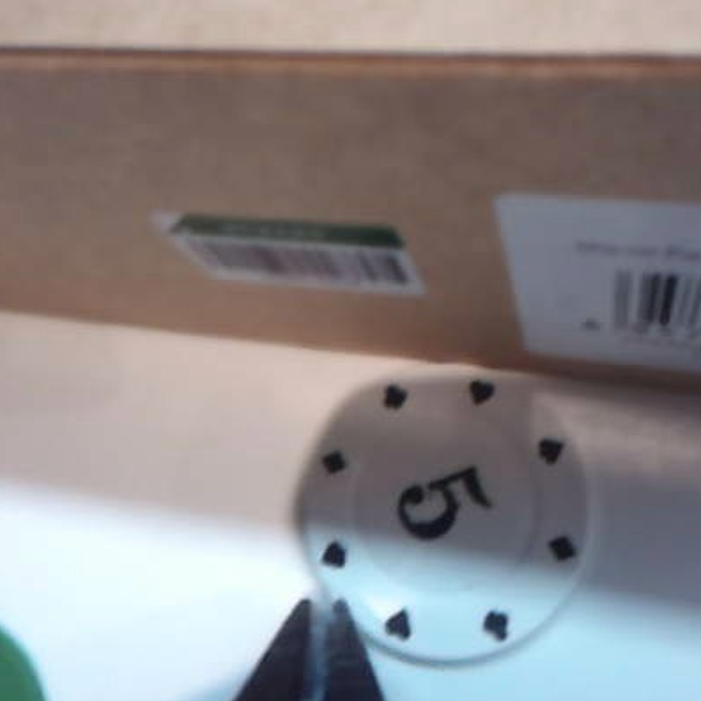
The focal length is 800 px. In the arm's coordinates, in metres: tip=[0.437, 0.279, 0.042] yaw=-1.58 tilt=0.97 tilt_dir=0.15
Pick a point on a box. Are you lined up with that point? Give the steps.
Box: pixel (353, 206)
Where the gripper would land if lowered straight down: (350, 608)
Error right in the picture ≈ 0.012 m
Error up in the picture ≈ 0.033 m
Picture right, in the arm's axes = (cos(yaw), sin(yaw)) = (cos(-1.58), sin(-1.58)) = (-0.009, -1.000)
Picture up, in the arm's axes = (-sin(yaw), cos(yaw)) = (1.000, -0.009)
Move = error right * picture right + error up * picture up = 0.012 * (-0.009, -1.000) + 0.033 * (1.000, -0.009) = (0.033, -0.012) m
New position = tip + move = (0.437, 0.279) + (0.033, -0.012) = (0.470, 0.267) m
Length of the move = sqrt(0.033^2 + (-0.012)^2) = 0.035 m
Lined up (within 0.02 m)? 0.035 >= 0.02, so no
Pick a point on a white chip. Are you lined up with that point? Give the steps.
White chip: pixel (441, 516)
Where the gripper would land if lowered straight down: (350, 608)
Error right in the picture ≈ 0.012 m
Error up in the picture ≈ 0.012 m
Picture right, in the arm's axes = (cos(yaw), sin(yaw)) = (cos(-1.58), sin(-1.58)) = (-0.009, -1.000)
Picture up, in the arm's axes = (-sin(yaw), cos(yaw)) = (1.000, -0.009)
Move = error right * picture right + error up * picture up = 0.012 * (-0.009, -1.000) + 0.012 * (1.000, -0.009) = (0.012, -0.012) m
New position = tip + move = (0.437, 0.279) + (0.012, -0.012) = (0.449, 0.267) m
Length of the move = sqrt(0.012^2 + (-0.012)^2) = 0.017 m
Lined up (within 0.02 m)? 0.017 < 0.02, so yes
